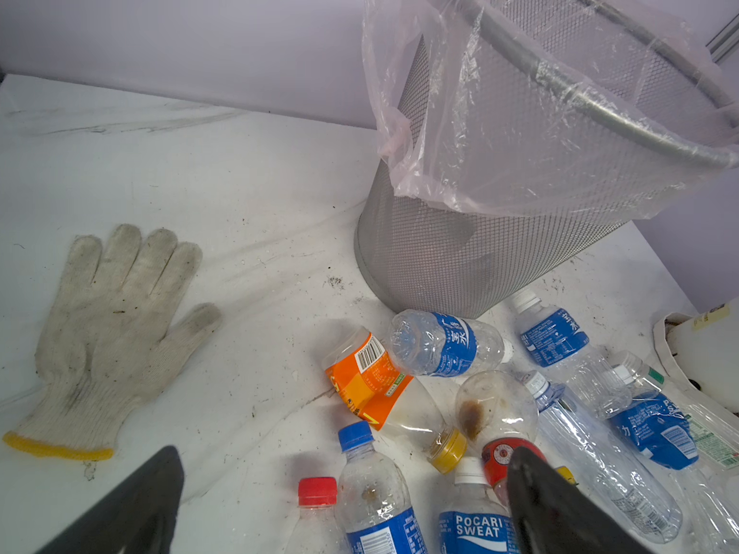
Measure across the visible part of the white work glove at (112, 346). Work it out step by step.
True span ≈ 12.6 cm
Endpoints: (45, 323), (181, 370)
Apparent span = sqrt((181 - 45)^2 + (370 - 323)^2) = 144 px
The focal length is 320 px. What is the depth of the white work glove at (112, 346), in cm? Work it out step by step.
Distance = focal length * true span / apparent span = 320 * 12.6 / 144 = 28.0 cm
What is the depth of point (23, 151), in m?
0.379
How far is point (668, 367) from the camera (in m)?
0.491
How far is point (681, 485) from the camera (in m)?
0.404
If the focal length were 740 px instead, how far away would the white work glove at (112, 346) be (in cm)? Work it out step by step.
Distance = focal length * true span / apparent span = 740 * 12.6 / 144 = 64.8 cm
